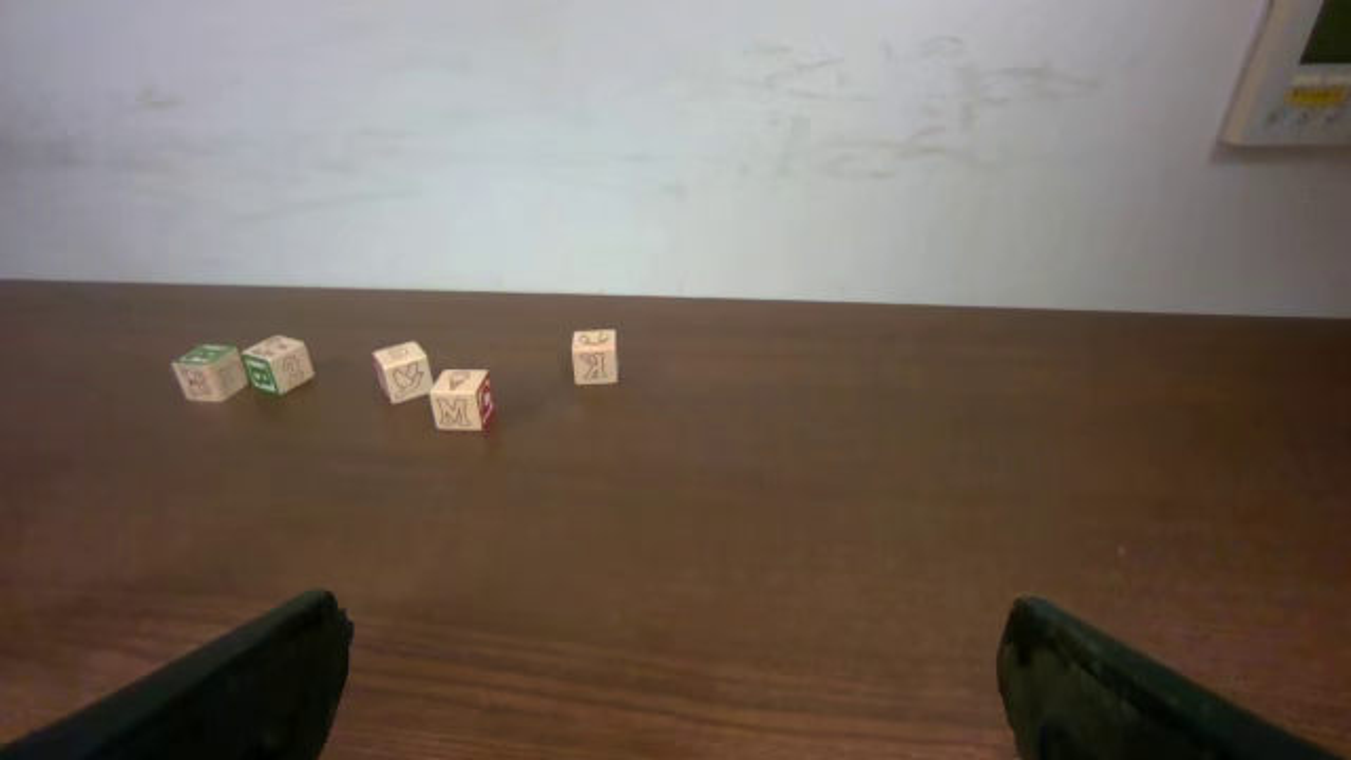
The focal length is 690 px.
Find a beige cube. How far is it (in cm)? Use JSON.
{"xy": [207, 368], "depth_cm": 47.3}
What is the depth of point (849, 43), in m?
0.512
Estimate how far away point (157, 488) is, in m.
0.398
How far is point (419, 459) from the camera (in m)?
0.418
